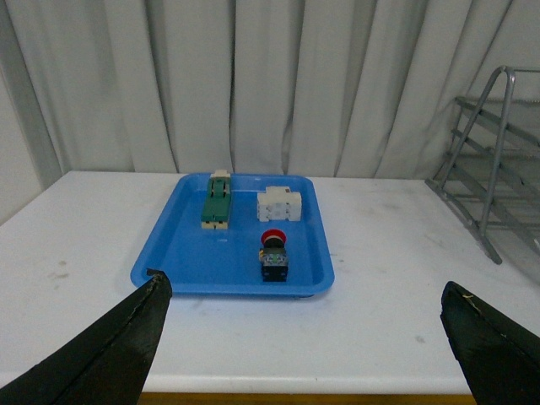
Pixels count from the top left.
What distance separates the green-and-cream block at (217,205) from the camera? Roughly is fine.
Answer: It's 22 in away.
Need depth of the button at (272,251) from the camera. Roughly is fine.
Answer: I'd say 18 in.
What's the camera depth reading for the blue tray at (178,254)? Roughly is fine.
Answer: I'd estimate 20 in.
Could you check which is nearer to the camera, the point at (58,235) or the point at (169,121)?
Answer: The point at (58,235) is closer.
What's the depth to the white blocky component at (278,203)? Roughly is fine.
Answer: 22 in from the camera.
is the point at (400,131) closer than 41 in to the camera
Answer: Yes.
